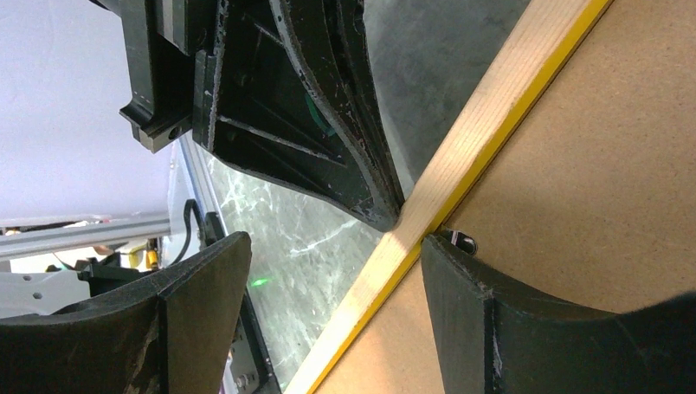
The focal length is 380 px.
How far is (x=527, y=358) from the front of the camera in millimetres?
62

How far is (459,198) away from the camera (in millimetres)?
137

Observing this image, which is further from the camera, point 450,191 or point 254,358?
point 254,358

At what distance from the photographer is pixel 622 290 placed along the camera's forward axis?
9.9 centimetres

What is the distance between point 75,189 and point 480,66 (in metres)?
0.645

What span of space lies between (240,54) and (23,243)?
68.8cm

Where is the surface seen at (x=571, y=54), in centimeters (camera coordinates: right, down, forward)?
(6.3, -4.0, 10.4)

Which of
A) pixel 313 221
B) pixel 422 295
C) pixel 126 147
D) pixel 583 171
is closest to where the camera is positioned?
pixel 583 171

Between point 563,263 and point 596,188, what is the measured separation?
0.024 m

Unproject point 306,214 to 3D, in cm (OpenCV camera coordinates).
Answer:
(-2.9, 1.2, 26.3)

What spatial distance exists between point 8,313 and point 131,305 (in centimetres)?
27.5

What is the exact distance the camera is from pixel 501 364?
2.86 inches

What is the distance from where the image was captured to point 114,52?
0.436 metres

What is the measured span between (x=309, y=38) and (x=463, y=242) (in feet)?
0.291

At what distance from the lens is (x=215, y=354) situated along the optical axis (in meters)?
0.113

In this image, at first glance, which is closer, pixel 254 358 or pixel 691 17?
pixel 691 17

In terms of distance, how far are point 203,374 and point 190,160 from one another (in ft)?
1.480

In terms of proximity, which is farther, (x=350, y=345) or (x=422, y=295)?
(x=350, y=345)

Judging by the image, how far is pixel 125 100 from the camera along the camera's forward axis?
0.493 meters

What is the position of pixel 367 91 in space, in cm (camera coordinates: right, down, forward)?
(0.7, -3.7, 13.2)

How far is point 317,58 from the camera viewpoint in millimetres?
110

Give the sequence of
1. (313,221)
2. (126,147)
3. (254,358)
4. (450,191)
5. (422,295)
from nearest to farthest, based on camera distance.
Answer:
1. (450,191)
2. (422,295)
3. (313,221)
4. (254,358)
5. (126,147)

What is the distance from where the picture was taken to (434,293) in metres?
0.127
